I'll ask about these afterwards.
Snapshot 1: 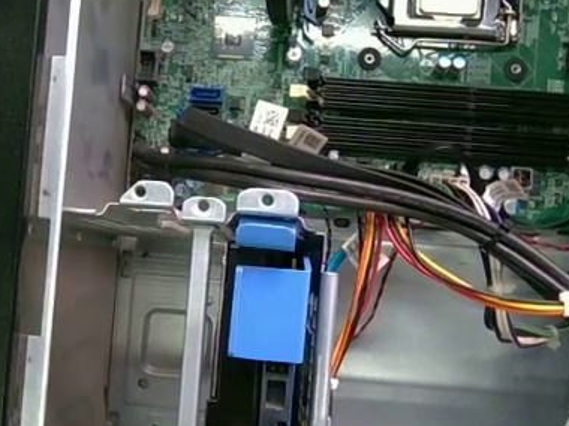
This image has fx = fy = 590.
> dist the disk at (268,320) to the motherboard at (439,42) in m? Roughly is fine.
0.21m
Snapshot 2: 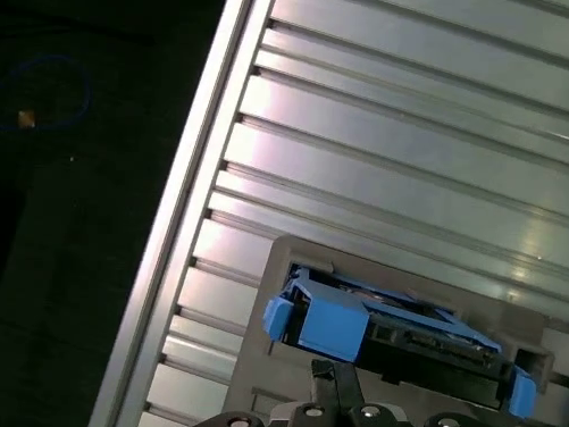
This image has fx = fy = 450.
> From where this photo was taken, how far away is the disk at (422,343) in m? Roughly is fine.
0.19m
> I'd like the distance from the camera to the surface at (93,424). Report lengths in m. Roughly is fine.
0.36m
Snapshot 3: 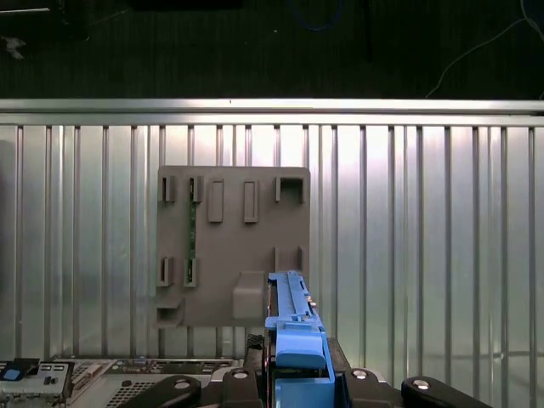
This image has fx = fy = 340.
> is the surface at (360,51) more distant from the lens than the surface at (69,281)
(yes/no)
yes
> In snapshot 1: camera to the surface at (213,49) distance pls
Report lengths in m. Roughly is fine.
0.32m
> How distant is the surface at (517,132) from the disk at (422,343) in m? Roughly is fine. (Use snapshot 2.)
0.23m
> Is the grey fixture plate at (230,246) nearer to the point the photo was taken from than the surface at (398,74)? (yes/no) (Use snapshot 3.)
yes
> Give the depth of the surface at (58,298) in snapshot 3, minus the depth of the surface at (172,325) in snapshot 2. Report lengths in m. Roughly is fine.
0.10m
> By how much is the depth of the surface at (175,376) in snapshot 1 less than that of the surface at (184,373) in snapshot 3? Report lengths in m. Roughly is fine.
0.10m
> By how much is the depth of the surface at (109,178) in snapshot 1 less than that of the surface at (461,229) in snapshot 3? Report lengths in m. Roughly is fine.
0.18m
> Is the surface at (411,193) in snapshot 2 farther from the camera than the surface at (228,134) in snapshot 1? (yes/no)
yes
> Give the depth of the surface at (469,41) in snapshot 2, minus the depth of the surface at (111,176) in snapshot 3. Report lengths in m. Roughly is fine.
-0.12m
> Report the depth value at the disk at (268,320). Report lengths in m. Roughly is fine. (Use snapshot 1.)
0.16m
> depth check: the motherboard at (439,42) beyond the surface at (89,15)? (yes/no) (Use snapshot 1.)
yes
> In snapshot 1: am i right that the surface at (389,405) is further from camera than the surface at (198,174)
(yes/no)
yes
